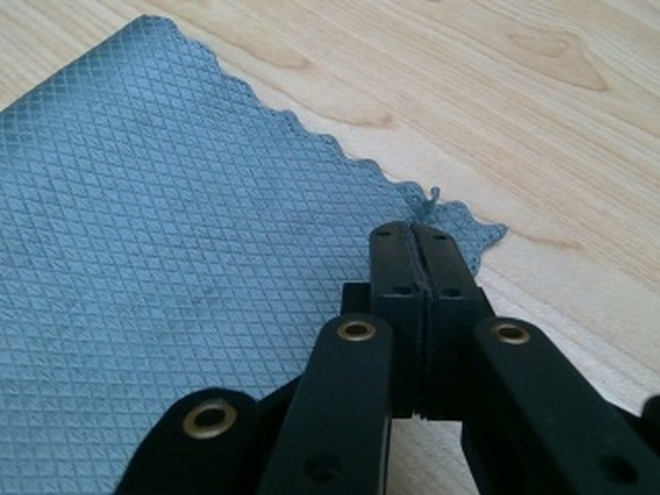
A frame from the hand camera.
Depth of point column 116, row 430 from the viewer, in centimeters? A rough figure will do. 8 centimeters
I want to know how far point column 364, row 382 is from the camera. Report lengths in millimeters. 60 millimeters
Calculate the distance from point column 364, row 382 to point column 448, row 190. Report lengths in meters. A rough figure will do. 0.08 meters
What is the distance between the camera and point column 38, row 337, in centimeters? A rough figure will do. 9 centimeters
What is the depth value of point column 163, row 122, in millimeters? 131 millimeters
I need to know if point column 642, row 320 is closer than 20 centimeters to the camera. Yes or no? yes
